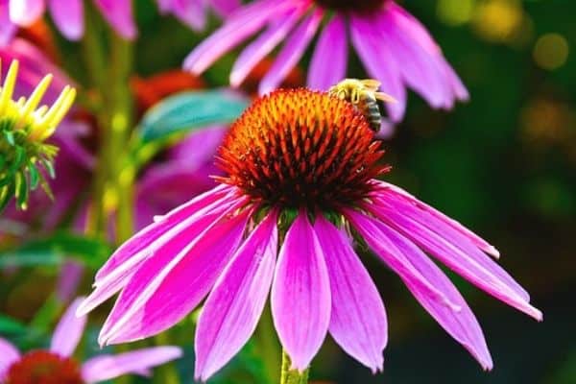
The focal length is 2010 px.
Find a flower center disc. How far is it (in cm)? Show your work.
Position in the image: (301, 150)
Edge pixels: (221, 146), (382, 154)
Span in pixels = sqrt((382 - 221)^2 + (154 - 146)^2) = 161 px
Real span: about 3.4 cm
Distance from the camera = focal length * real span / span in pixels = 2010 * 3.4 / 161 = 42.4 cm
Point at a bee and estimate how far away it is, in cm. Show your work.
Position in the image: (363, 98)
Edge pixels: (340, 82), (381, 114)
Span in pixels = sqrt((381 - 340)^2 + (114 - 82)^2) = 52 px
Real span: about 1.2 cm
Distance from the camera = focal length * real span / span in pixels = 2010 * 1.2 / 52 = 46.4 cm
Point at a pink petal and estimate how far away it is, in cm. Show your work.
Position in the image: (459, 259)
Edge pixels: (371, 205), (541, 315)
Span in pixels = sqrt((541 - 371)^2 + (315 - 205)^2) = 202 px
Real span: about 3.9 cm
Distance from the camera = focal length * real span / span in pixels = 2010 * 3.9 / 202 = 38.8 cm
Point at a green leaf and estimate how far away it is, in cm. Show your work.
Position in the image: (190, 113)
Edge pixels: (140, 127), (246, 99)
Span in pixels = sqrt((246 - 140)^2 + (127 - 99)^2) = 110 px
Real span: about 2.9 cm
Distance from the camera = focal length * real span / span in pixels = 2010 * 2.9 / 110 = 53.0 cm
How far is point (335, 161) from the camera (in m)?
0.42
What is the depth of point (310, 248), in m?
0.38
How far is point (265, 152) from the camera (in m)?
0.41
